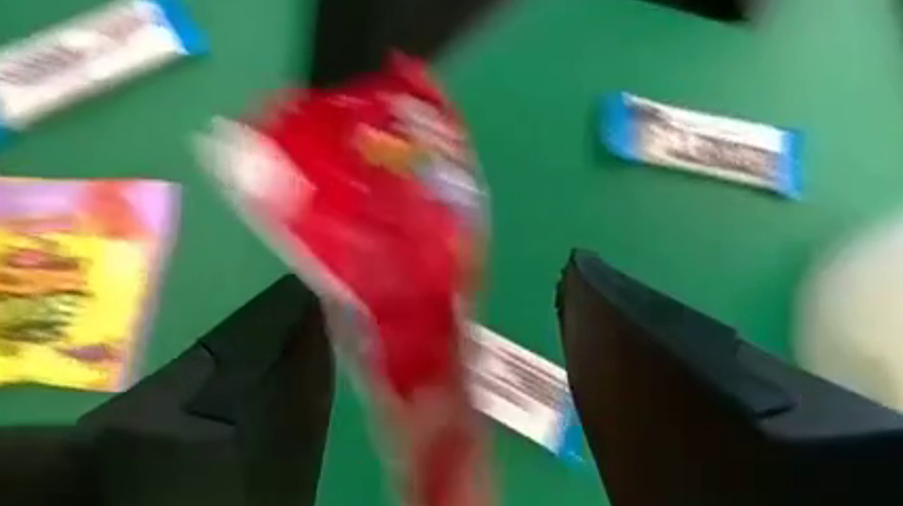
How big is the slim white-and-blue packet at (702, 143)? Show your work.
Real size ≈ 9.9 cm
Endpoints: (599, 121), (801, 165)
Size in pixels = √((801 − 599)² + (165 − 121)²) = 207 px
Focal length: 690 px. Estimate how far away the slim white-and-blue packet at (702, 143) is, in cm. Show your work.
Depth = focal length × real size ÷ size in pixels = 690 × 9.9 ÷ 207 = 33.0 cm
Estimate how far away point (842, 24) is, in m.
0.355
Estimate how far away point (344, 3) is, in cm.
11.0
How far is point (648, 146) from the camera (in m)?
0.303
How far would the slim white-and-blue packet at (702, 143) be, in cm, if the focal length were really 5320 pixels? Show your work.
Depth = focal length × real size ÷ size in pixels = 5320 × 9.9 ÷ 207 = 254.4 cm
